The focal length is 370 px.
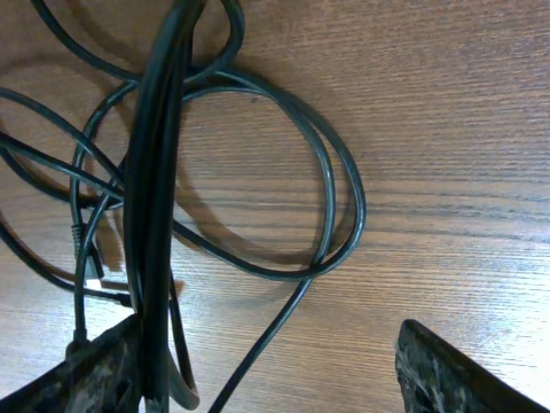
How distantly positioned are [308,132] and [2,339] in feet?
1.065

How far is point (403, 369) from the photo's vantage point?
9.0 cm

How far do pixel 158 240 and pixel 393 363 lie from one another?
18.2 centimetres

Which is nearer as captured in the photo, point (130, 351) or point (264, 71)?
point (130, 351)

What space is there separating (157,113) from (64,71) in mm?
179

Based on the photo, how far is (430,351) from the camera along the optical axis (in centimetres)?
7.6

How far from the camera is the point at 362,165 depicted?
0.618ft

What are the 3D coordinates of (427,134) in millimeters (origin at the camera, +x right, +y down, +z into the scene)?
(72, -34, 175)

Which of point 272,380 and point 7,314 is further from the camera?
point 7,314

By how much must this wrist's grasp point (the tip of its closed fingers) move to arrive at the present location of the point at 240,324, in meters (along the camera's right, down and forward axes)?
(-0.023, 0.042, 0.146)

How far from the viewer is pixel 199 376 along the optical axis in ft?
0.873

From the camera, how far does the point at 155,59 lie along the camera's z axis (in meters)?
0.090

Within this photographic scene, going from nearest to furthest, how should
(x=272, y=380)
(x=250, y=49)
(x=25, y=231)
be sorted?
(x=250, y=49), (x=272, y=380), (x=25, y=231)

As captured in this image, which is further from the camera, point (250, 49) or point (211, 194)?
point (211, 194)

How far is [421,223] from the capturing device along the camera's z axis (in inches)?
7.41

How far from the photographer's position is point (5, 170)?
261mm

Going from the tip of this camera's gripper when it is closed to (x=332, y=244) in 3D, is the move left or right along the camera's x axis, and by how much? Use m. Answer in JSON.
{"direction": "right", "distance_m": 0.032}

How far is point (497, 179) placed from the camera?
0.564 feet

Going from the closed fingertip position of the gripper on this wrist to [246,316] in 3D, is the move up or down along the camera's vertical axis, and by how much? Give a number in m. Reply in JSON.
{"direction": "down", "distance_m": 0.035}

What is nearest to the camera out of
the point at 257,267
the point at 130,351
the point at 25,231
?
the point at 130,351

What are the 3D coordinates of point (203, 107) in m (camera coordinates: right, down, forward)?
(-0.039, -0.054, 0.204)

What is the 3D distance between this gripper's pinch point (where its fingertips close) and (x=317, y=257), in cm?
11.5

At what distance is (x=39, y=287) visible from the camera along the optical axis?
0.288m

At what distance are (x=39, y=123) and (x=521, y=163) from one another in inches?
10.92

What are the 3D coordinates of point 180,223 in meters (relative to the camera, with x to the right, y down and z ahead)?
(-0.059, 0.010, 0.231)

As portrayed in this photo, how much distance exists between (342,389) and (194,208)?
14.6 cm

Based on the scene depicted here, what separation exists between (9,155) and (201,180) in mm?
143
